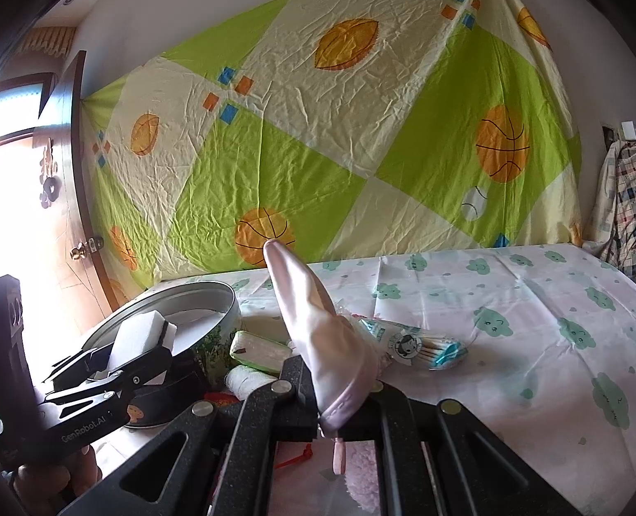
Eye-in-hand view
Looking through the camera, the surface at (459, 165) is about 42.1cm away.
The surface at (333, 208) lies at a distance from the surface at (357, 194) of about 5.6cm.
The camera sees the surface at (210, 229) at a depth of 57.8cm.
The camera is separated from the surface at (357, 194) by 48.6cm.
